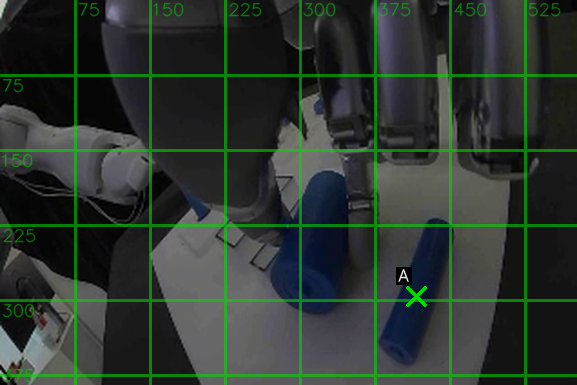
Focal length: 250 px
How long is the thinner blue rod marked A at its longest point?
50 mm

